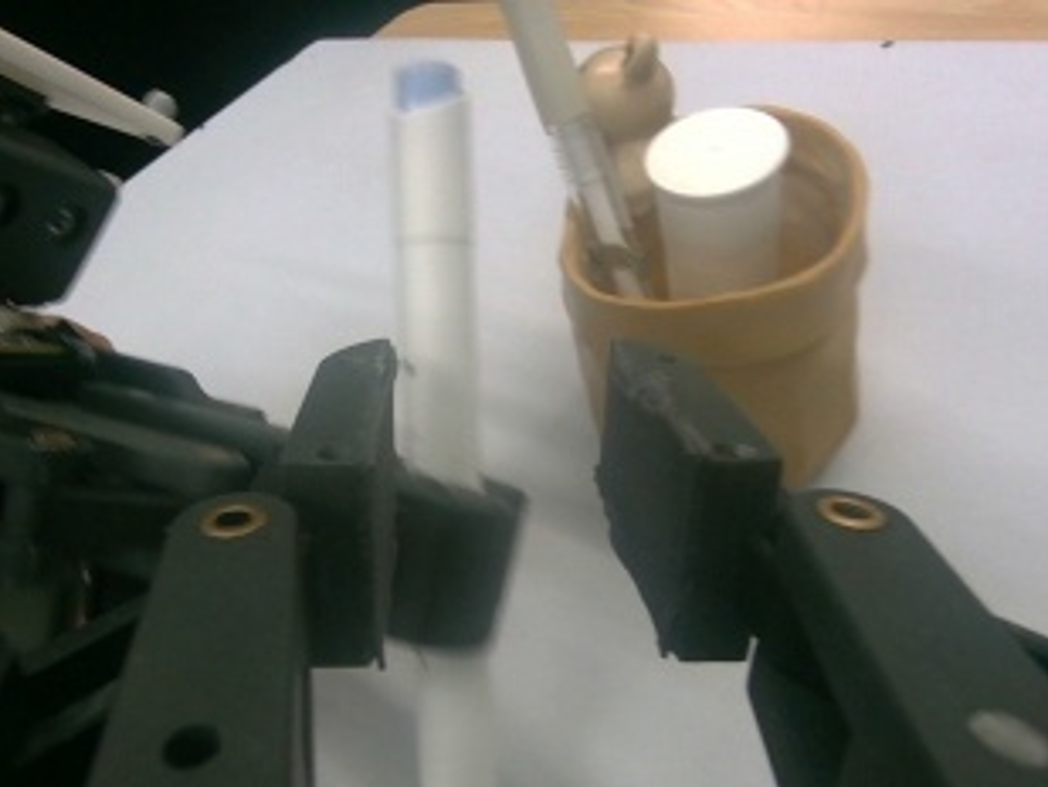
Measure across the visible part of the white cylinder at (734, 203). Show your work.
Actual size ≈ 2.3 cm
Endpoints: (659, 203), (778, 203)
Size in pixels = 778 - 659 = 119 px
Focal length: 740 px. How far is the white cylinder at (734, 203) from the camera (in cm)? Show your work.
Depth = focal length × actual size / size in pixels = 740 × 2.3 / 119 = 14.3 cm
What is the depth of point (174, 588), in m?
0.061
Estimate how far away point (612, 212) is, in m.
0.176
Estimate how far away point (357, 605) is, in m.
0.074
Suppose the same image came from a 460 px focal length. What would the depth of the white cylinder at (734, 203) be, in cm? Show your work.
Depth = focal length × actual size / size in pixels = 460 × 2.3 / 119 = 8.9 cm
